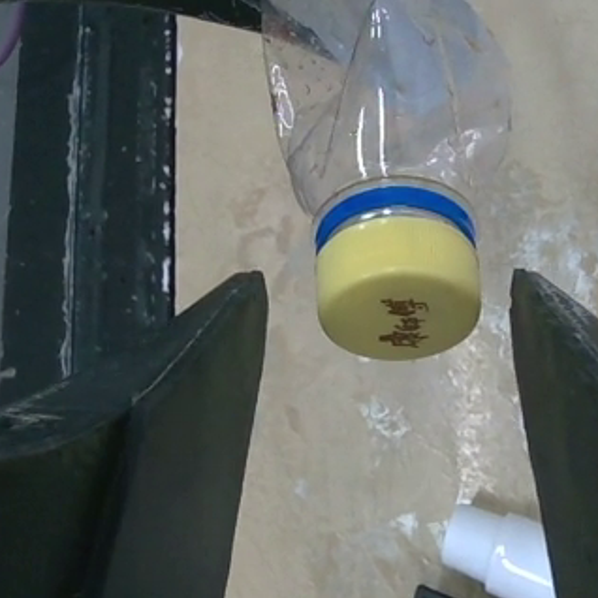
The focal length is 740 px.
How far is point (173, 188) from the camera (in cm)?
40.1
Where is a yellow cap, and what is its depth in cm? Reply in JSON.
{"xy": [397, 277], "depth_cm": 12.3}
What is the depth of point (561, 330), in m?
0.111
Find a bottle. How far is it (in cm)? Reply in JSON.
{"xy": [384, 64], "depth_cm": 14.1}
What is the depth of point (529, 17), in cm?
34.8
